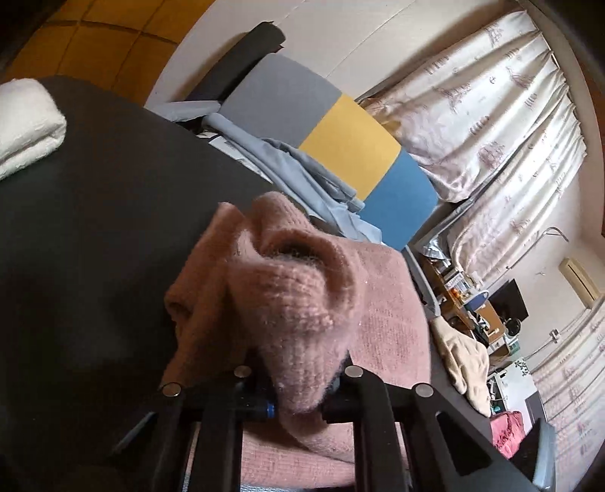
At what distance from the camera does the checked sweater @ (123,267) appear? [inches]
I don't see any checked sweater in this image.
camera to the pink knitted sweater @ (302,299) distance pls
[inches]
3.0 inches
